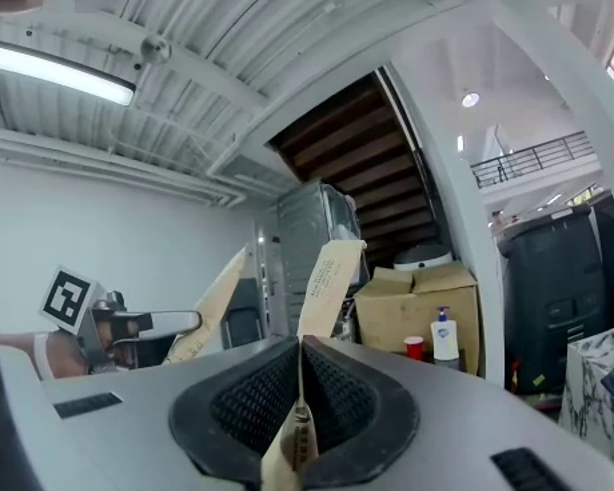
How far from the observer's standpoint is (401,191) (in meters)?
2.084

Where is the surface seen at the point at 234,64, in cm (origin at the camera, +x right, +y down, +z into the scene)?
(-58.1, -141.9, 119.9)

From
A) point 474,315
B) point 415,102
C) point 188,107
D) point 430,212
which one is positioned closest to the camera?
point 474,315

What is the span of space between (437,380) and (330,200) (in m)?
1.471

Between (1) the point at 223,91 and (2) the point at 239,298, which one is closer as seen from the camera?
(1) the point at 223,91

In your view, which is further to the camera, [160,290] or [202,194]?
[202,194]

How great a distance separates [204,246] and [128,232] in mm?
951

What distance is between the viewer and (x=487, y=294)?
735mm

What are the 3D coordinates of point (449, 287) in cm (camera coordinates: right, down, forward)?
(54.3, 16.7, 67.5)

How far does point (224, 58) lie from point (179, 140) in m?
1.094

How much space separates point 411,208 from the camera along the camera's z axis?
2.204m

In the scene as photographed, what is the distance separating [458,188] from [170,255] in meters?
2.767

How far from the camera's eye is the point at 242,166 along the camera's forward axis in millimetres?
2404

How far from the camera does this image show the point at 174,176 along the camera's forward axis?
2.048 m

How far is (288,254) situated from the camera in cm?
156.7

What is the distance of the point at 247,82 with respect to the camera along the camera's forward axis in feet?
4.508

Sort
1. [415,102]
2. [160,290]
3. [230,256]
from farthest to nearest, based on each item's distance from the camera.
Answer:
[230,256]
[160,290]
[415,102]

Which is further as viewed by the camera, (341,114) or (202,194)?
(202,194)

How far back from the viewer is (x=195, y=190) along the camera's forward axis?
2293 millimetres

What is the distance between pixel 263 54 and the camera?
3.796 feet

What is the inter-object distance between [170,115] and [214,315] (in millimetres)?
2167

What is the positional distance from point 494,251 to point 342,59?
4.954 ft

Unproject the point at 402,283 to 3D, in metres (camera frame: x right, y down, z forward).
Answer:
(0.613, 0.249, 1.221)
